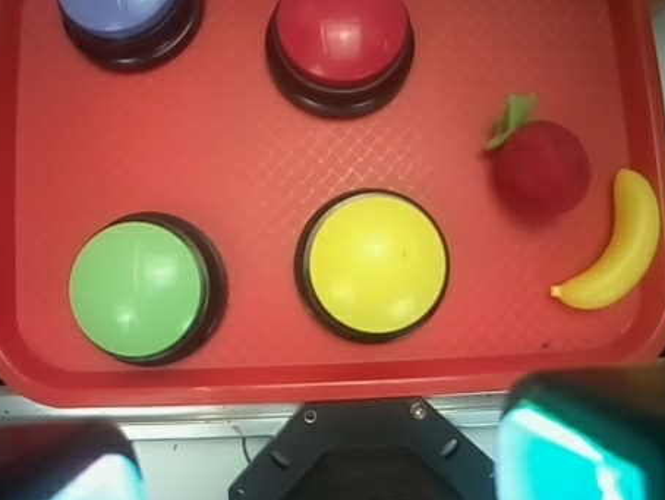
Question: Estimate how far from the lens the point at <279, 170> is. In centimetres, please. Use a full sentence.
Answer: Looking through the camera, the point at <279, 170> is about 28.9cm away.

Question: How far away does the point at <649, 270> sit from the point where this was shot? In centimetres, please. Use a full sentence.
Answer: In this image, the depth of the point at <649, 270> is roughly 28.2cm.

Question: Find the depth of the point at <87, 283>. In centimetres, please. Use a full sentence.
Answer: The camera sees the point at <87, 283> at a depth of 24.3cm.

Question: Of the two, the point at <548, 178> and the point at <327, 135>, which one is farther back? Use a full sentence.
Answer: In this photo, of the point at <548, 178> and the point at <327, 135>, the more distant one is the point at <327, 135>.

Question: Work out how far the point at <65, 248> is from the camera's viewpoint. In centimetres, please. Use a full sentence.
Answer: From where the picture was taken, the point at <65, 248> is about 27.9cm away.

Question: How far away from the viewer does the point at <416, 313> sit? In centimetres, please. Use a full sentence.
Answer: Looking through the camera, the point at <416, 313> is about 24.2cm away.

Question: Not the pixel distance, the real one: how far is the point at <649, 270> from the point at <548, 178>? In centimetres, please. Use a full sentence.
Answer: The real-world distance between the point at <649, 270> and the point at <548, 178> is approximately 9.7cm.

